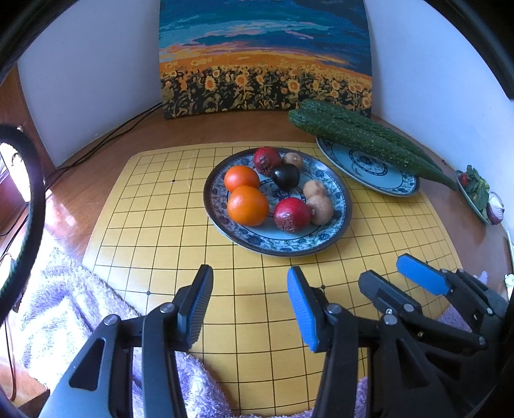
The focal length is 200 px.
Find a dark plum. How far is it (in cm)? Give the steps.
Position in the image: (285, 176)
Edges: (277, 165), (295, 187)
Size in pixels = sqrt((295 - 277)^2 + (187 - 165)^2) = 28 px
Real size ≈ 2.9 cm
Depth = focal length * real size / size in pixels = 200 * 2.9 / 28 = 20.7 cm
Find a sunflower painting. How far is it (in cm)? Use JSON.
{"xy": [263, 58], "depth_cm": 29.8}
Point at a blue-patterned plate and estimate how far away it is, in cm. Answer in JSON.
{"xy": [283, 248], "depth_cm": 15.6}
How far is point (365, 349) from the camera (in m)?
0.109
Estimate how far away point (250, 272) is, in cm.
15.3
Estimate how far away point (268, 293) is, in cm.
14.2
